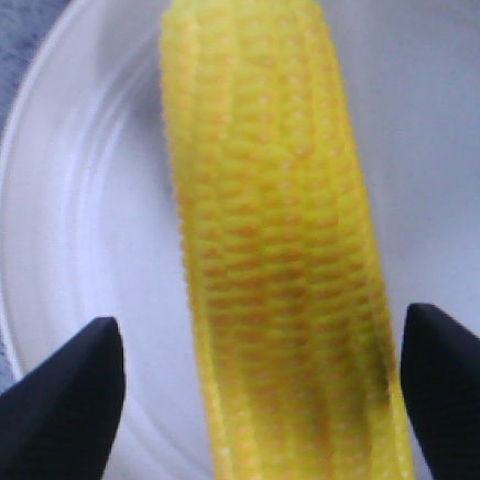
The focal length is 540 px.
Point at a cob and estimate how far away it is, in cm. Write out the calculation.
Location: (273, 253)
Edges: (182, 249), (372, 220)
Size in pixels = sqrt((372 - 182)^2 + (249 - 220)^2) = 192 px
Physical size ≈ 4.3 cm
Depth = focal length * physical size / size in pixels = 540 * 4.3 / 192 = 12.1 cm
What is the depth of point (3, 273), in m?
0.171
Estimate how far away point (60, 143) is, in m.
0.163
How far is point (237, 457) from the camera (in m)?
0.122
